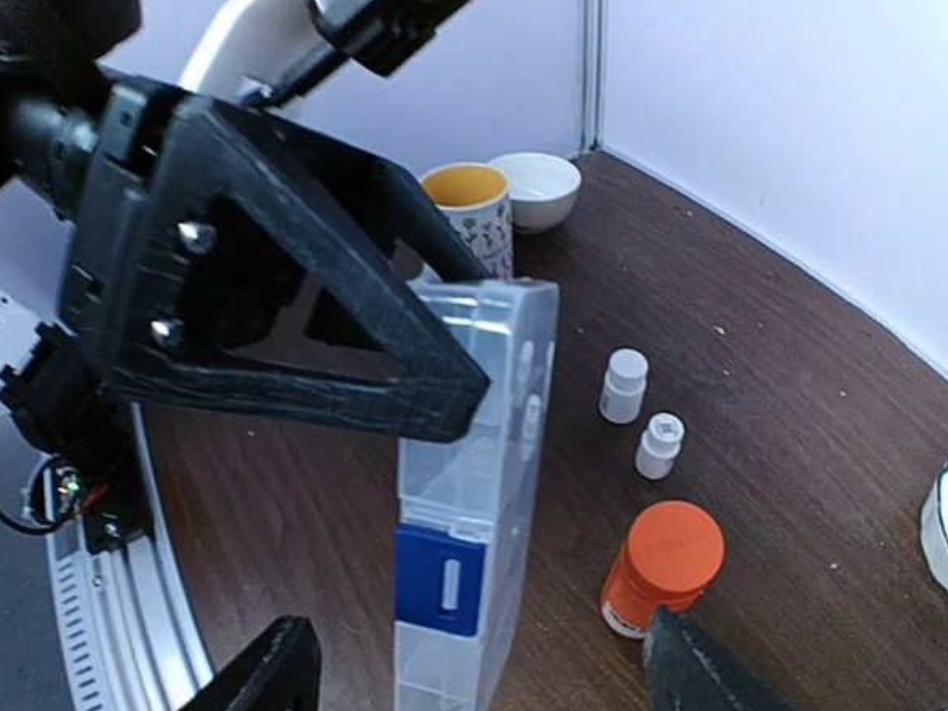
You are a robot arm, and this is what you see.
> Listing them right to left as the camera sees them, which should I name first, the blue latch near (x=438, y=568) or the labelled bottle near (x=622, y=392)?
The labelled bottle
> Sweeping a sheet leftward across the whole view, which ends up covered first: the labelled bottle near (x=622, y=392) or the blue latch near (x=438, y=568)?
The labelled bottle
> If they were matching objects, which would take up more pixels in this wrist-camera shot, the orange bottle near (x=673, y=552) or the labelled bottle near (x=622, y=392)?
The orange bottle
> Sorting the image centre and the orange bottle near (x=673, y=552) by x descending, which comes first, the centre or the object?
The object
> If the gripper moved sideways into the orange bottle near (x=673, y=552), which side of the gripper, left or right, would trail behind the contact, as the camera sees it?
Left
